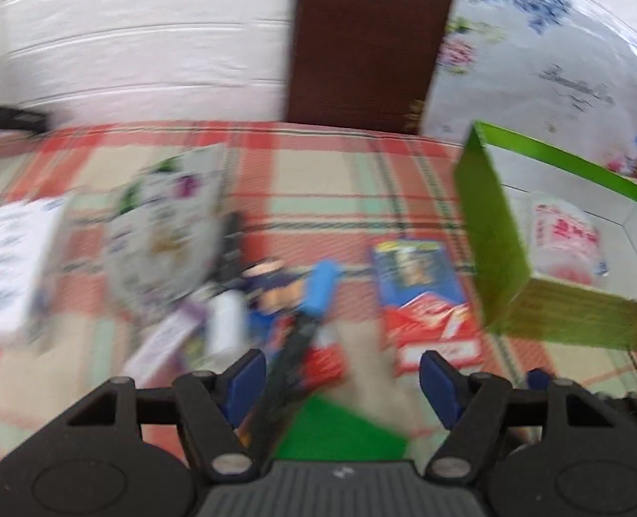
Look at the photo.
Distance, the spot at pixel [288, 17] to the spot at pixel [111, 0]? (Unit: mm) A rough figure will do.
204
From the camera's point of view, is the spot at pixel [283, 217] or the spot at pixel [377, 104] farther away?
spot at pixel [377, 104]
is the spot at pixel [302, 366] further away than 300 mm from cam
no
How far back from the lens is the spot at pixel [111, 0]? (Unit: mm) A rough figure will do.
288
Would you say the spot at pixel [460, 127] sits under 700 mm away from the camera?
yes
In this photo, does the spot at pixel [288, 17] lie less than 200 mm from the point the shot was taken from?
no
